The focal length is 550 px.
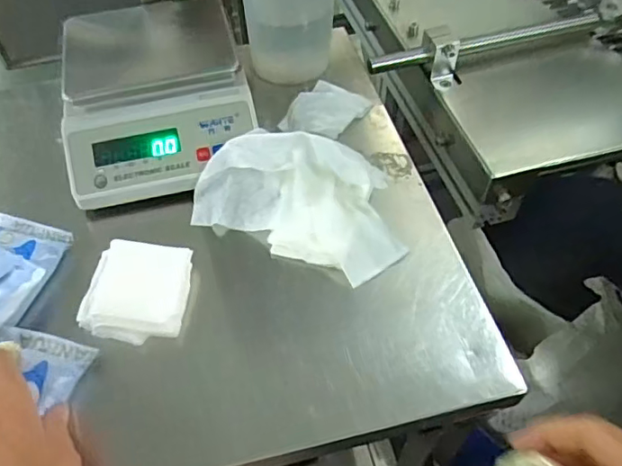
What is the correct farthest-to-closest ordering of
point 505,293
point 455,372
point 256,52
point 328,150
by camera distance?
1. point 505,293
2. point 256,52
3. point 328,150
4. point 455,372

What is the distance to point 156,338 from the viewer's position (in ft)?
1.496

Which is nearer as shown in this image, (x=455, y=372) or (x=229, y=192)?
(x=455, y=372)

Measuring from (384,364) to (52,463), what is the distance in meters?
0.246

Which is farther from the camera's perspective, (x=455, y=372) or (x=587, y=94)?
(x=587, y=94)

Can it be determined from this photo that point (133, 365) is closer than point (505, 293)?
Yes

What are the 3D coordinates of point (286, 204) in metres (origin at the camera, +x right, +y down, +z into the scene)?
(-0.023, -0.026, 0.508)

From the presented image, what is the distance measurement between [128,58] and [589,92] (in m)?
0.578

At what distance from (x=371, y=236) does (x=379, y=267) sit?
0.096ft

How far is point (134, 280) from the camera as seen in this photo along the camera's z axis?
45.9cm

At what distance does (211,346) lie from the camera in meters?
0.451

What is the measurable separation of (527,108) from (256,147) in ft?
1.451

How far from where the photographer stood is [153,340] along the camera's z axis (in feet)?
1.495

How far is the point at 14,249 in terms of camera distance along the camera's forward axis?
1.576ft

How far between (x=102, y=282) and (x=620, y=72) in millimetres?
653

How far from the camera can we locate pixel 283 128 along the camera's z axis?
603 mm

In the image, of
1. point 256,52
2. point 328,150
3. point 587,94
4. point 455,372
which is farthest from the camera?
point 587,94

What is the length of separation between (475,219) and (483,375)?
254 millimetres

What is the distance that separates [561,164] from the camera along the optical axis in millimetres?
579

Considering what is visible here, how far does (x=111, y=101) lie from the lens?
1.738ft

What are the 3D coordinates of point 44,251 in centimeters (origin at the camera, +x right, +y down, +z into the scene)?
(-23.7, 1.6, 47.9)

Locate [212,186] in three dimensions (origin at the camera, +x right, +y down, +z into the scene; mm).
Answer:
(-94, -44, 523)

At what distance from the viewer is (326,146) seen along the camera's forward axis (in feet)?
1.613
